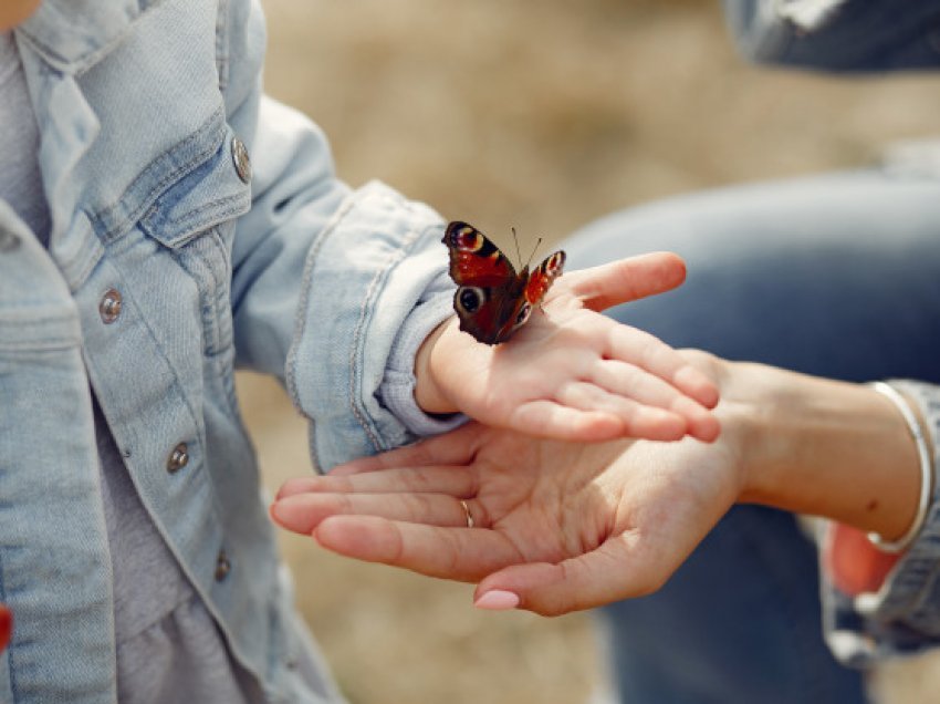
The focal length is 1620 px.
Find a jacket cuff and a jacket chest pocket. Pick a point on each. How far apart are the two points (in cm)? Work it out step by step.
Jacket cuff: pixel (359, 319), depth ≈ 60.8 cm
Jacket chest pocket: pixel (206, 233), depth ≈ 57.7 cm
Gap in the image plane ≈ 6.1 cm
Depth gap = 60.8 - 57.7 = 3.1 cm
Total distance = √(gap in the image plane² + depth gap²) = √(6.1² + 3.1²) = 6.8 cm
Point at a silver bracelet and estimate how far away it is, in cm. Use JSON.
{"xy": [923, 470], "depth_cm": 64.7}
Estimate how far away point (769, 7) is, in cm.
75.7
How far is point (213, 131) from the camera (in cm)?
57.4
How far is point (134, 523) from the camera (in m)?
0.582
